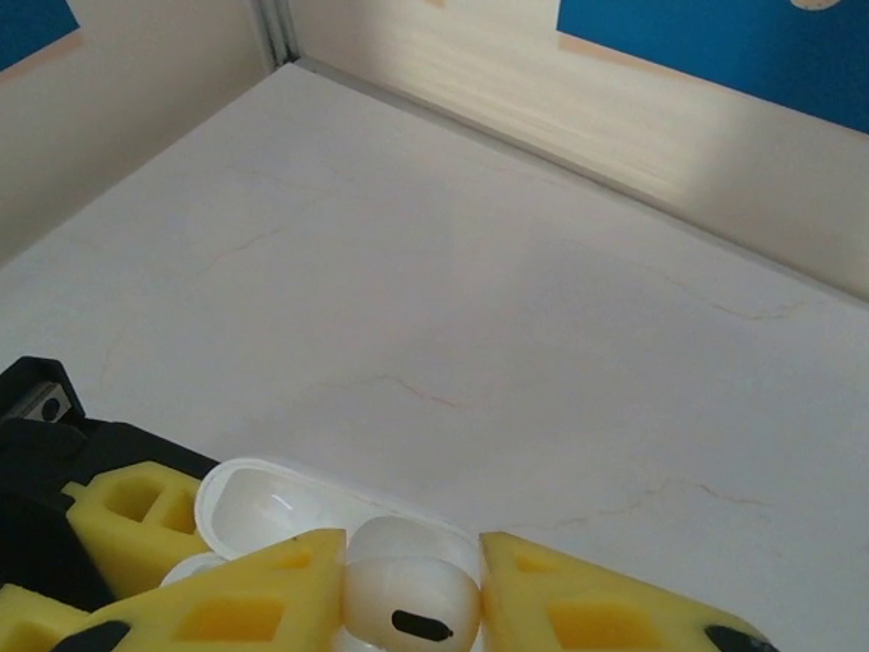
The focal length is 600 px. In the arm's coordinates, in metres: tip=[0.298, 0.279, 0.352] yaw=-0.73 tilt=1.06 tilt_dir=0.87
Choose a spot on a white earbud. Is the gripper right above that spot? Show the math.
White earbud: pixel (404, 605)
Spot straight below the gripper: (414, 560)
Gap right in the image: about 0.000 m
Gap up in the image: about -0.008 m
Image right, in the arm's axes = (cos(yaw), sin(yaw)) = (cos(-0.73), sin(-0.73)) = (0.745, -0.667)
Image up, in the arm's axes = (-sin(yaw), cos(yaw)) = (0.667, 0.745)
Move = gap right * image right + gap up * image up = 0.000 * (0.745, -0.667) + (-0.008) * (0.667, 0.745) = (-0.005, -0.006) m
Target = tip + move = (0.298, 0.279) + (-0.005, -0.006) = (0.293, 0.273) m
Length of the move = sqrt((-0.005)^2 + (-0.006)^2) = 0.008 m
Lined up (within 0.02 m)? 0.008 < 0.02, so yes
